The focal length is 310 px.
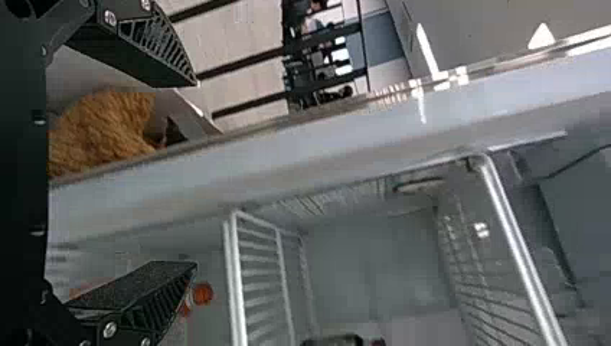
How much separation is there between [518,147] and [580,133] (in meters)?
0.077

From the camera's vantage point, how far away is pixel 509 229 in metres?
0.289

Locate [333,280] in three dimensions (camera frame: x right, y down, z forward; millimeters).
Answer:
(48, 224, 642)

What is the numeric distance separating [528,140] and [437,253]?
1.105 ft

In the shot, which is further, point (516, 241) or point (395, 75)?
point (395, 75)

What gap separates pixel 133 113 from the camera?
3.895ft

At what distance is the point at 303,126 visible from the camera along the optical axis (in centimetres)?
31.1

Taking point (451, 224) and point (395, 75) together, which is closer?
point (451, 224)

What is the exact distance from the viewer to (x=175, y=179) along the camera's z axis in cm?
32.8

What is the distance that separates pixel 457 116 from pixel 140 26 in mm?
254

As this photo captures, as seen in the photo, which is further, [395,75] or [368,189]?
[395,75]

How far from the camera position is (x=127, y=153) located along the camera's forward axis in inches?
43.09

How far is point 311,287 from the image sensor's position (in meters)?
0.645

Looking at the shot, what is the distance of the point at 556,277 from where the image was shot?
0.922 feet

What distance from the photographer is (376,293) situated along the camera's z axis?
61.9 cm

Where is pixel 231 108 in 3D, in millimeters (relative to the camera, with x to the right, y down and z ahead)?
(-404, -321, 1597)

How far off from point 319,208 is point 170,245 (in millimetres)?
305
